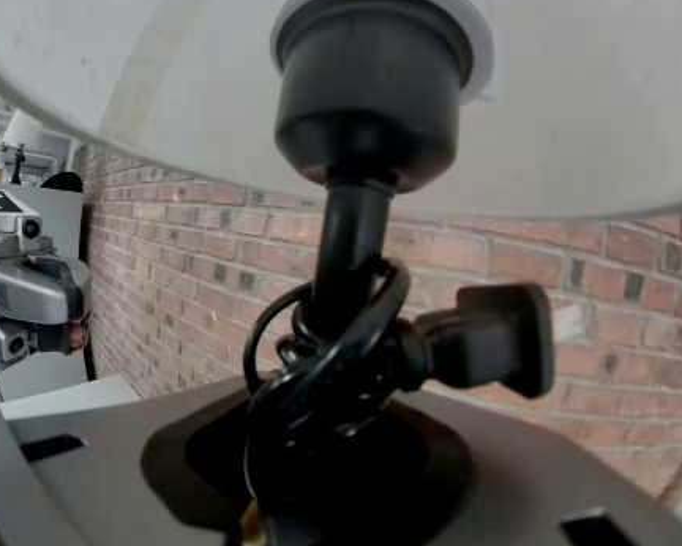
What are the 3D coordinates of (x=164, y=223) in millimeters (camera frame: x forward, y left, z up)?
(548, 484, 135)

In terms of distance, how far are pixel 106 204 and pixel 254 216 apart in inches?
35.30

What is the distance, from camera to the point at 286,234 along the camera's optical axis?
0.415 meters

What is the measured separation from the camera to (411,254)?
34.8cm

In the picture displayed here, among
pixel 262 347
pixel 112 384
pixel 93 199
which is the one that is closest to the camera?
pixel 262 347

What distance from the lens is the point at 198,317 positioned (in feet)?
1.688

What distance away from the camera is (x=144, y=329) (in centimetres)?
62.5

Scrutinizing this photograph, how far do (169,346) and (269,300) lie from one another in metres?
0.413

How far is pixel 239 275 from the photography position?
46.0cm

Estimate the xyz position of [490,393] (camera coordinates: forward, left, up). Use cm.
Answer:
(31.9, -22.8, -18.2)

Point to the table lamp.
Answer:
[348,248]

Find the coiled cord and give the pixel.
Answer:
(311,382)

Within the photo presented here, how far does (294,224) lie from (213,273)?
0.232 metres

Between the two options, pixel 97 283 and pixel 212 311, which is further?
pixel 97 283

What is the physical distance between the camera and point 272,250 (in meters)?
0.427

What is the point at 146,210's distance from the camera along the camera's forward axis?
0.586 meters

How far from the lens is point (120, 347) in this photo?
0.723 m

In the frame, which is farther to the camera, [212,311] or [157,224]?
[157,224]

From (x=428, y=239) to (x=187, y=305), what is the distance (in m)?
0.563
